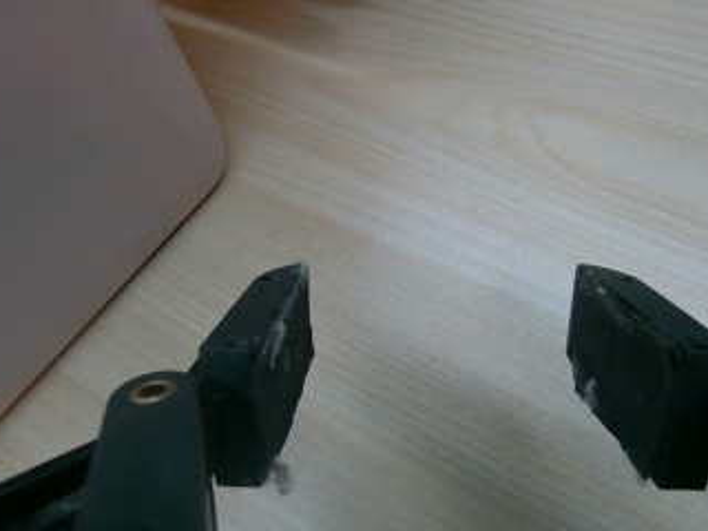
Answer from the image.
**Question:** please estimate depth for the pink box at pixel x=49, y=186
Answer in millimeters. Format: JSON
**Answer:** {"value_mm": 126}

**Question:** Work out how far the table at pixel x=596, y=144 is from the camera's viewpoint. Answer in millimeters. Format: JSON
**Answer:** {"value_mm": 159}

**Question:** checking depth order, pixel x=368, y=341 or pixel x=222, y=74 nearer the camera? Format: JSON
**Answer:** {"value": "pixel x=368, y=341"}

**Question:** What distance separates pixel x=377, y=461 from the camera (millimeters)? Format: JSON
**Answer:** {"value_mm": 123}

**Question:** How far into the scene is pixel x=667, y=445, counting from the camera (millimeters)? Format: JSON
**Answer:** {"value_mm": 65}

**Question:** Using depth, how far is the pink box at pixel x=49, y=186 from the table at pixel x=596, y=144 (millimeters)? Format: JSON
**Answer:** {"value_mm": 164}

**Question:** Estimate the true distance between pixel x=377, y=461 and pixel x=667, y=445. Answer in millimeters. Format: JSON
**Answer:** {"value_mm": 74}

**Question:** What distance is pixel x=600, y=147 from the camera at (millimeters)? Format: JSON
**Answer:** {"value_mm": 158}

